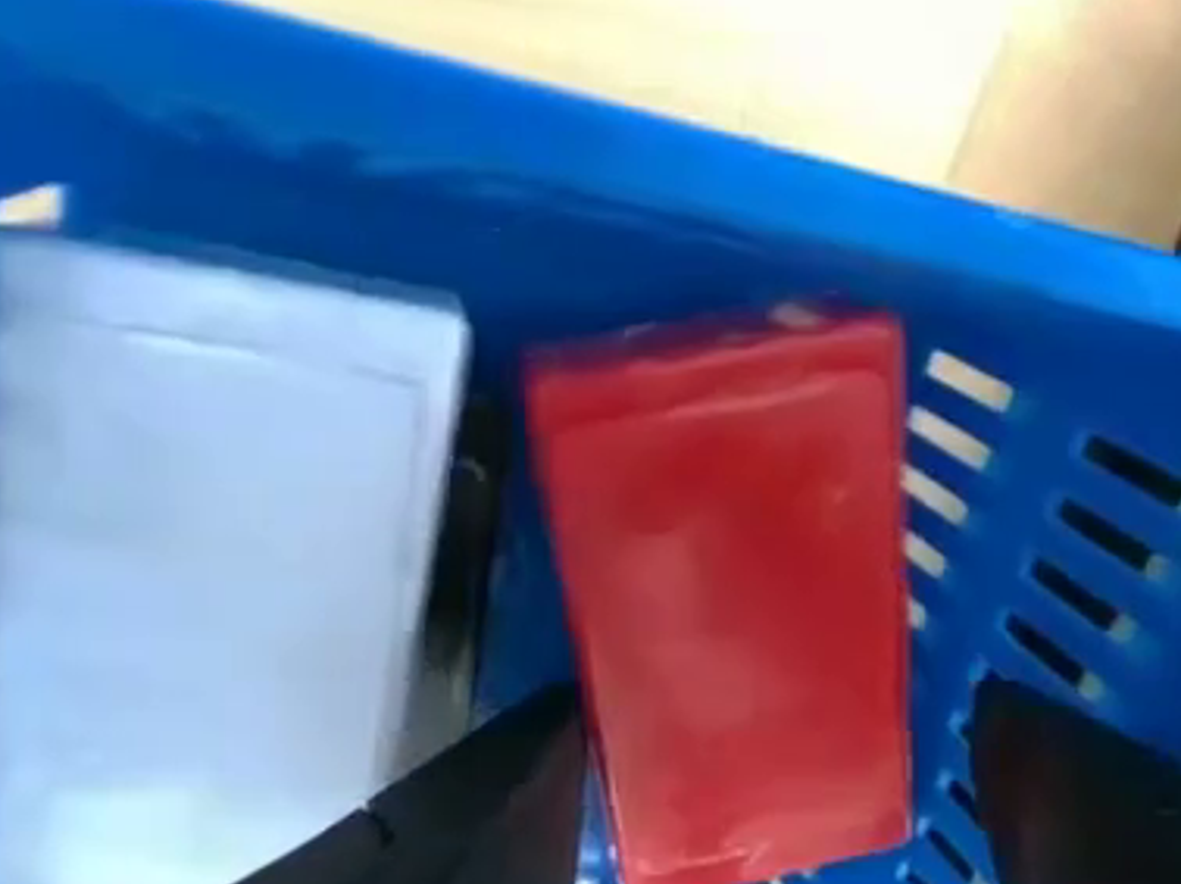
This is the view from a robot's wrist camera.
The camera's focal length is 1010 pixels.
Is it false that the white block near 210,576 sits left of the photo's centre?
no
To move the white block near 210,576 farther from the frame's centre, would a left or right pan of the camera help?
right
